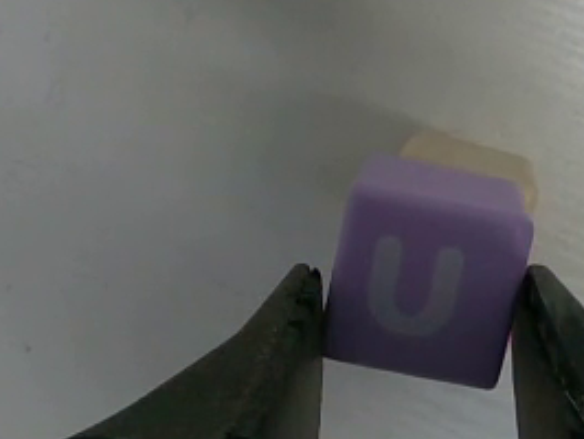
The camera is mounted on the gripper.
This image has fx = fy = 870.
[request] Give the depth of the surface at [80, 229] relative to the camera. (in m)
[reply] 0.221m
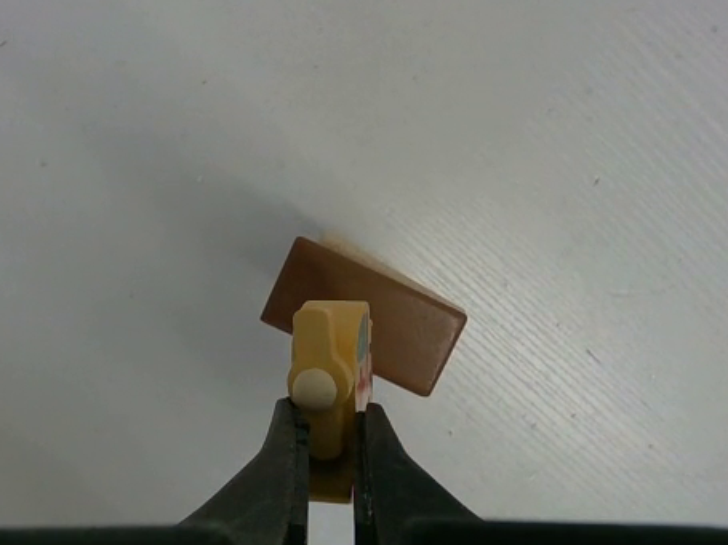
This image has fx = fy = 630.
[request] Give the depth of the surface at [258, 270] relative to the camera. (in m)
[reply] 0.301m
